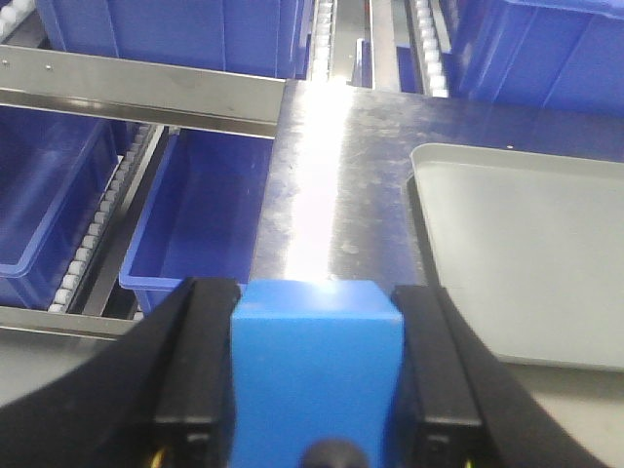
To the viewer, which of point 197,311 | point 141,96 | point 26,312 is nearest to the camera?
point 197,311

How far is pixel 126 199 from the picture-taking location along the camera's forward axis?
4.319 feet

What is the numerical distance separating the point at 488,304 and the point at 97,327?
35.61 inches

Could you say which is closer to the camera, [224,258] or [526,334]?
[526,334]

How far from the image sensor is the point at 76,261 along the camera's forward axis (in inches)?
45.01

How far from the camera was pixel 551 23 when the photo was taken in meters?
0.537

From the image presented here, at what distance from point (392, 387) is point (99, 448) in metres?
0.055

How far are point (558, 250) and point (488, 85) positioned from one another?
0.270m

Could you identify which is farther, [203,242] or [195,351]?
[203,242]

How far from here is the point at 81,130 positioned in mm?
1219

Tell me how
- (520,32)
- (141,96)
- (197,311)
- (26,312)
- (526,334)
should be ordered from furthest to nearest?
(26,312) > (141,96) > (520,32) > (526,334) > (197,311)

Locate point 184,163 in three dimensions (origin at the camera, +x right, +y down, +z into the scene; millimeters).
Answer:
(-293, -126, 1237)

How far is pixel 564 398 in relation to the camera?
30.7 cm

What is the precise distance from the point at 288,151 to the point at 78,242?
2.802ft

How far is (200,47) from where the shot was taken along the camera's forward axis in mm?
614

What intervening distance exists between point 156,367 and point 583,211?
1.549 feet

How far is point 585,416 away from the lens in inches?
11.75

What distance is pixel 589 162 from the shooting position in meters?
0.497

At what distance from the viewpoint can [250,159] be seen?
4.267ft

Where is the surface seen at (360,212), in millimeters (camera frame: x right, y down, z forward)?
(54, 0, 428)

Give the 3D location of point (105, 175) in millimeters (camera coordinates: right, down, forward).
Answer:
(-502, -97, 1263)

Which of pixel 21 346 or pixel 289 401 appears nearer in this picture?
pixel 289 401

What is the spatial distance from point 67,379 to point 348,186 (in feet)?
1.284
